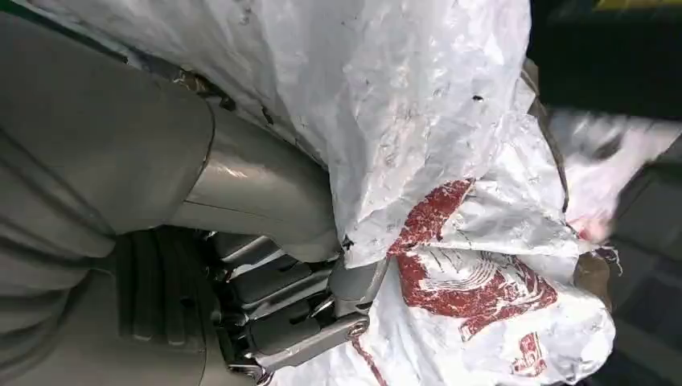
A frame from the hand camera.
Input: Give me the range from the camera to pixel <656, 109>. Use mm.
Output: About 190 millimeters.
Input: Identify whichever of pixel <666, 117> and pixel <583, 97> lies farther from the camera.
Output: Pixel <583, 97>.
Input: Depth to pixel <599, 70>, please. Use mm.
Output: About 206 millimeters.
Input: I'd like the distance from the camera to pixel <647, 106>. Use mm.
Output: About 193 millimeters.
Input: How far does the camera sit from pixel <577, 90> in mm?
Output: About 220 millimeters.
